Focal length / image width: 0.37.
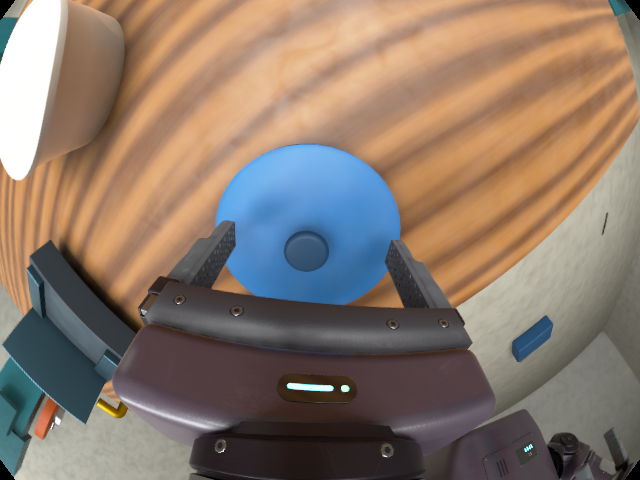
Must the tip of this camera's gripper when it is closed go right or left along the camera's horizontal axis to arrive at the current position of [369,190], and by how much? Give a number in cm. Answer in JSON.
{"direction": "right", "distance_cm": 4.4}

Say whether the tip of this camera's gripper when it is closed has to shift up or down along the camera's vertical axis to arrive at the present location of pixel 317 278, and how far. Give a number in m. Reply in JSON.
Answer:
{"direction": "down", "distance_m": 0.034}

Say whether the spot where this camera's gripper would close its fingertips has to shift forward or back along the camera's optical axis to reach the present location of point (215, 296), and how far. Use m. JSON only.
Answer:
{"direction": "back", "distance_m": 0.092}

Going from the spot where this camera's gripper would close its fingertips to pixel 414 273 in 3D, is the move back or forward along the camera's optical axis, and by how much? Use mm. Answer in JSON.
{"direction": "back", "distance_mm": 38}

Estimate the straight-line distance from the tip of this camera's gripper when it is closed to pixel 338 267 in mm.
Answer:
55

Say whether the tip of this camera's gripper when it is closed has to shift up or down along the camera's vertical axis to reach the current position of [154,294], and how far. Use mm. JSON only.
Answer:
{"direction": "down", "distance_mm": 21}

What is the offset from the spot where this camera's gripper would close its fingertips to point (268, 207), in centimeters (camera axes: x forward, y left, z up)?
(1.7, 3.6, 2.7)

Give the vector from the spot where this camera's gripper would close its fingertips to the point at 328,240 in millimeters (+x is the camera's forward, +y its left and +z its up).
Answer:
(31, -12, 1)

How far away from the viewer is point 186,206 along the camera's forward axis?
7.45 inches

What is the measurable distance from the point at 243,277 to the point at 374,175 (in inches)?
5.89

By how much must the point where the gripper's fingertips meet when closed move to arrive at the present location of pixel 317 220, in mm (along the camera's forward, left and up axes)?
(22, -3, 17)

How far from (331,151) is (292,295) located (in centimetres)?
13.9

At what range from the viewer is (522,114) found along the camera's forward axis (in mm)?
145

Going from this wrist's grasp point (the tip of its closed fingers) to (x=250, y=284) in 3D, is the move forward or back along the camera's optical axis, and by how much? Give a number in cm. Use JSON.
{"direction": "forward", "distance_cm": 5.4}

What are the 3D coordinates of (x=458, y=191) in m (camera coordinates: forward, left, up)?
(0.186, -0.127, 0.045)

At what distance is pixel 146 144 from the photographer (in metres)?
0.159

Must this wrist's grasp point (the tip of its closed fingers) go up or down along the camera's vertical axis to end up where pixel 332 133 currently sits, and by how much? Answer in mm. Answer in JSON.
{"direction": "up", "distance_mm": 83}

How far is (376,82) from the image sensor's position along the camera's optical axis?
0.145 meters

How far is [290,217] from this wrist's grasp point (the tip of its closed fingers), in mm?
34

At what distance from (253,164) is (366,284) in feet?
0.486
